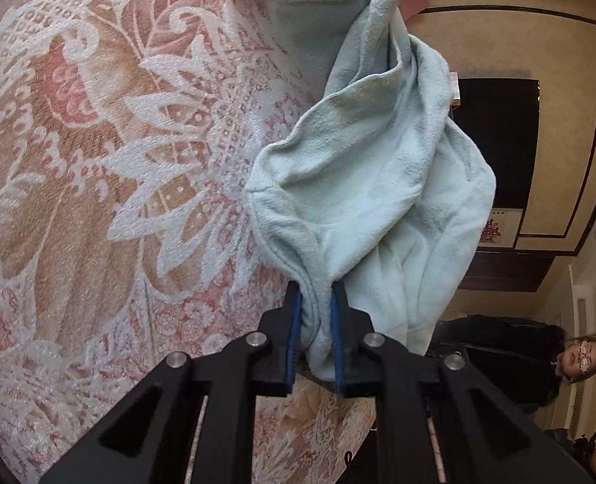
lens-to-surface at (x=99, y=241) distance - 7.7 centimeters
depth at the surface at (x=366, y=158) - 13.2 centimeters
closer to camera (the surface at (x=198, y=24) vs the surface at (x=430, y=12)) - the surface at (x=198, y=24)
3D distance between the surface at (x=430, y=12) and the surface at (x=198, y=24) - 179.6 centimeters
the surface at (x=171, y=130) distance from viewpoint - 9.6 centimeters
